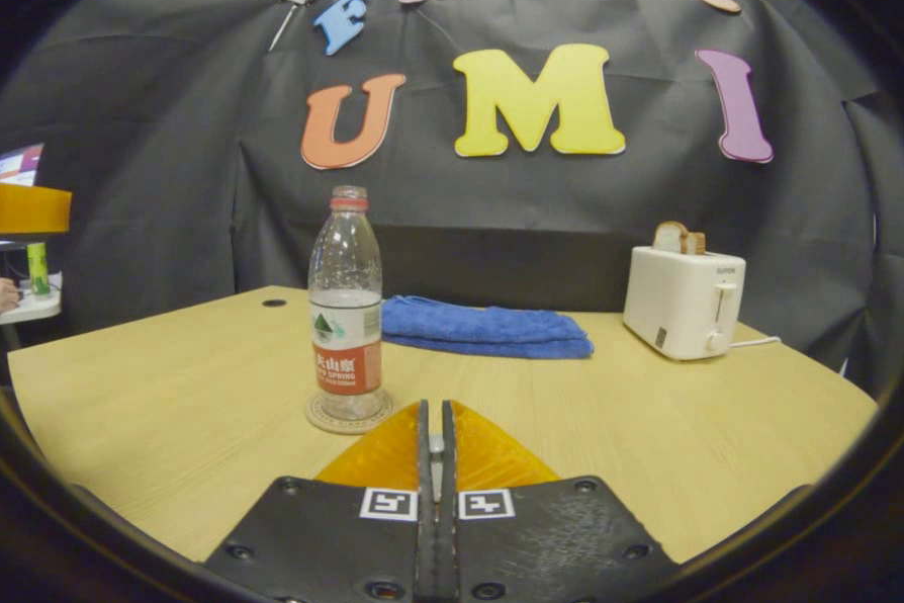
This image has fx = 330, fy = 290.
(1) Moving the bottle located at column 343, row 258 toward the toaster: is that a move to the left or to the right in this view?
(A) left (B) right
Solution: B
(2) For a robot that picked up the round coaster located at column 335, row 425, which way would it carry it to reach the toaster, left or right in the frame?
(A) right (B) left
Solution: A
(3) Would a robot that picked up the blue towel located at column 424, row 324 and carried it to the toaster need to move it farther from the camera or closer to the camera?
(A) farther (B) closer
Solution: B
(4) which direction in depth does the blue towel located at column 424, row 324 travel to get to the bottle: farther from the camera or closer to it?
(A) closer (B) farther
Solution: A
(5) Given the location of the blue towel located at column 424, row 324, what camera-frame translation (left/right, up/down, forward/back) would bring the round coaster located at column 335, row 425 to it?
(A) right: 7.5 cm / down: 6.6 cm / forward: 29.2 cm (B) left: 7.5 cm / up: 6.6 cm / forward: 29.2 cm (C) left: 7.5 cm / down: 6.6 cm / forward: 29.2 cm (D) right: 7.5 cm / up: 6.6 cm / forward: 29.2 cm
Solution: D
